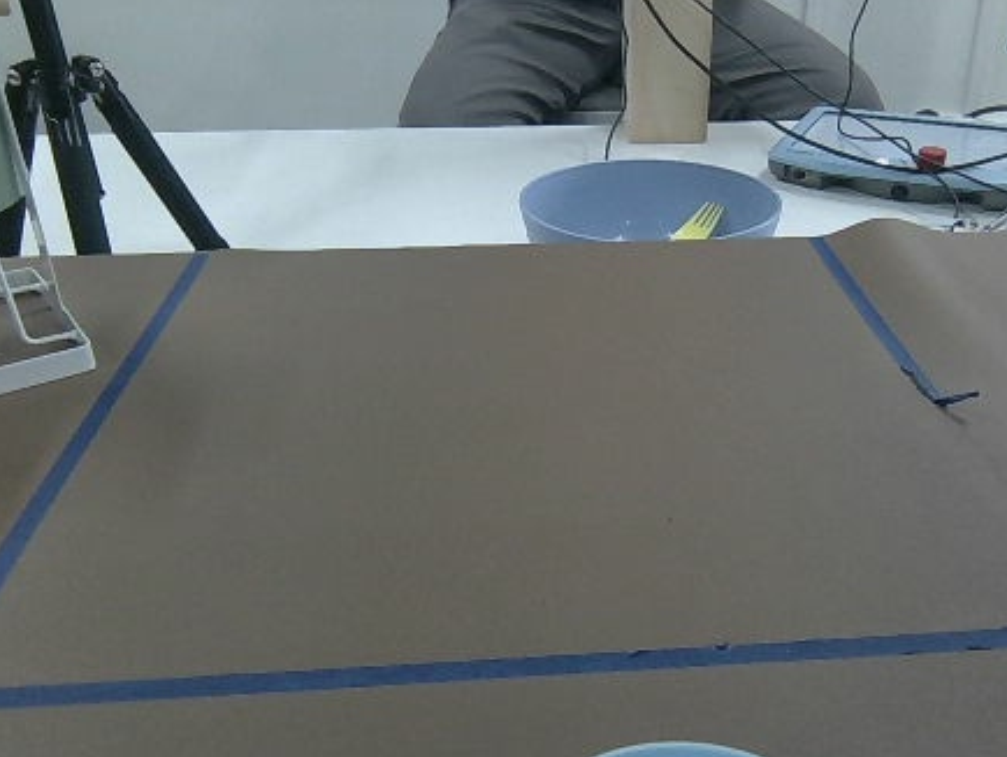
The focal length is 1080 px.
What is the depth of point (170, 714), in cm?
34.7
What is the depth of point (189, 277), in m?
0.653
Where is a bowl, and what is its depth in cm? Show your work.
Position in the image: (636, 198)
Edges: (520, 203), (778, 196)
Apparent size = sqrt((778 - 520)^2 + (203 - 196)^2) = 258 px
Actual size: about 19.6 cm
Depth = focal length * actual size / apparent size = 1080 * 19.6 / 258 = 82.0 cm
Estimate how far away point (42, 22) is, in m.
0.756
